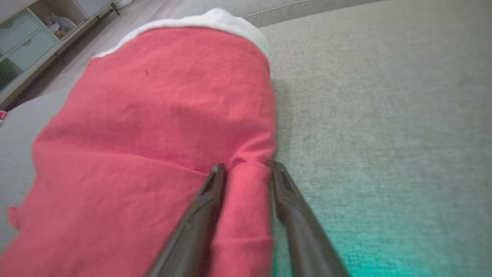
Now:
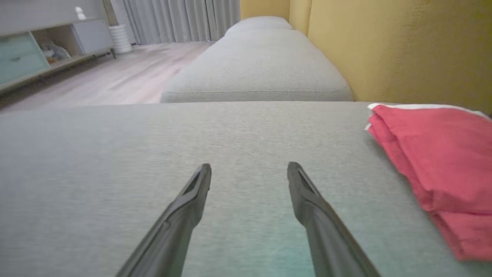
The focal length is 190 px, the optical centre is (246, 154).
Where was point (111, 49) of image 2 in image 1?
[112, 4]
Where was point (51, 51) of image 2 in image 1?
[56, 24]
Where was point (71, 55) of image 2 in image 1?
[76, 23]
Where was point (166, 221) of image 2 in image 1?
on the gripper
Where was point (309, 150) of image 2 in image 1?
[449, 94]
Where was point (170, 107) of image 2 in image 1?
hidden
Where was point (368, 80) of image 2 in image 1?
out of view
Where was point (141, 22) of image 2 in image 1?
out of view
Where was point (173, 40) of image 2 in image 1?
out of view
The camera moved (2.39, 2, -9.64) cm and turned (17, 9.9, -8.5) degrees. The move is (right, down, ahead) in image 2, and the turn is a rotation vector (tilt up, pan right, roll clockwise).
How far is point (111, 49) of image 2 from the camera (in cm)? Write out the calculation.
Same point in image 1: (112, 4)
Lens distortion: too large to triangulate
Estimated depth ≈ 248.9 cm
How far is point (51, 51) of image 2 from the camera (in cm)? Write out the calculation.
Same point in image 1: (56, 24)
Lens distortion: too large to triangulate
Estimated depth ≈ 185.0 cm
